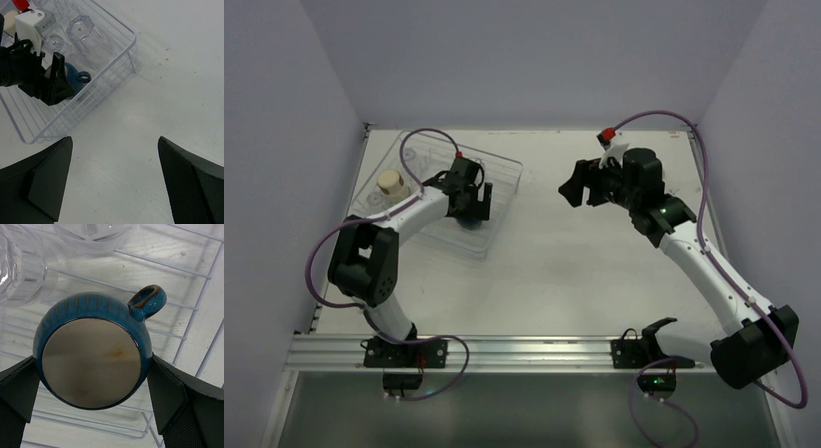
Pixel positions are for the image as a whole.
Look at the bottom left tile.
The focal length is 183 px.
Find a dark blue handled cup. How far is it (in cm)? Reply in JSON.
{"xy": [90, 359], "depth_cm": 10.6}
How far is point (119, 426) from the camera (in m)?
0.233
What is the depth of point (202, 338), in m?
0.193
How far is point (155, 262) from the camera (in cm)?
16.9
